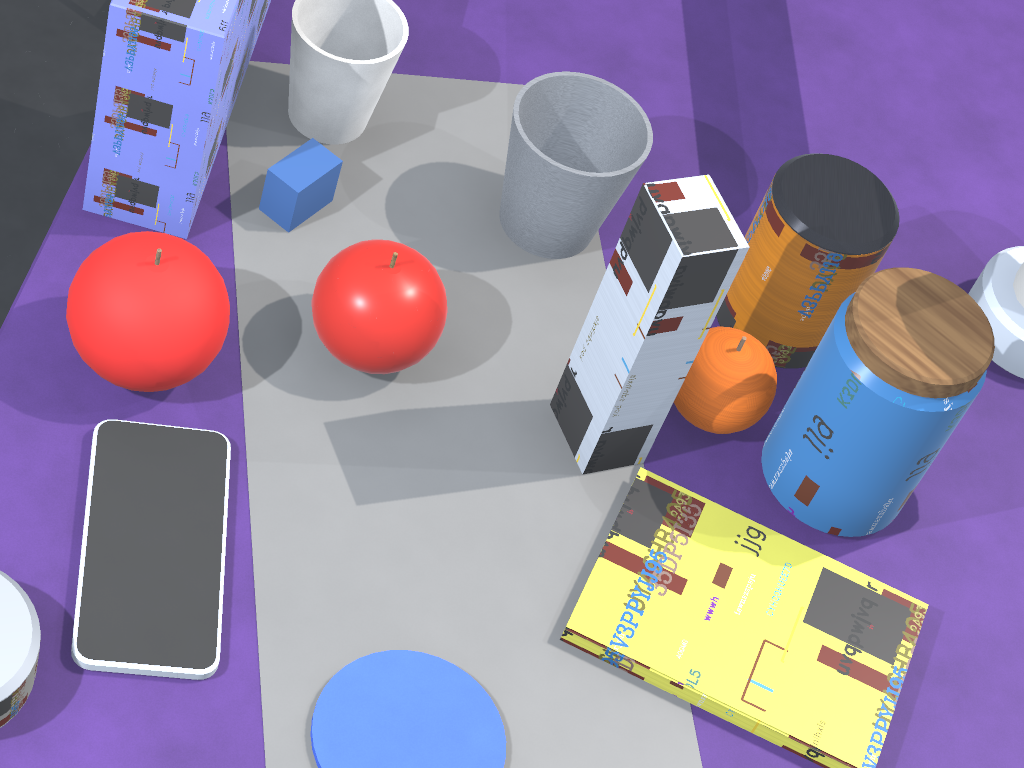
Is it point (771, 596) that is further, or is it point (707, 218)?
point (771, 596)

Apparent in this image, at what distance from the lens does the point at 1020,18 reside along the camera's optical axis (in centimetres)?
151.9

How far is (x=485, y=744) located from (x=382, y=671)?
2.44 inches

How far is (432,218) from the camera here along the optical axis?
4.157ft

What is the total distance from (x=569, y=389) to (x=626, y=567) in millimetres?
106

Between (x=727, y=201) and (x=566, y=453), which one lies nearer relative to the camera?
(x=566, y=453)

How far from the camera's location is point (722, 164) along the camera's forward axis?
135.5 cm

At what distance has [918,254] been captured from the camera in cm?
134.8

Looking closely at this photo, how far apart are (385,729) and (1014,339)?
1.533 ft

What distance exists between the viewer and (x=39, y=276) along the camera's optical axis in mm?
1172

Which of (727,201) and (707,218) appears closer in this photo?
(707,218)

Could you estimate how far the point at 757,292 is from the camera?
1.224 m

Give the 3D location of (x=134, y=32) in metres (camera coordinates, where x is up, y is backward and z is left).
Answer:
(0.178, -1.102, 0.191)

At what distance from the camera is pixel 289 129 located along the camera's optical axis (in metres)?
1.283

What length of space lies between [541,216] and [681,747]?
0.322 m

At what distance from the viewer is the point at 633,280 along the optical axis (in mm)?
1089

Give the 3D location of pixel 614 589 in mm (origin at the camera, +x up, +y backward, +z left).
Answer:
(-106, -1122, -53)

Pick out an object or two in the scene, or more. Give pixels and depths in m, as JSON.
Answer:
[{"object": "phone", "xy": [153, 551], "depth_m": 1.074}]
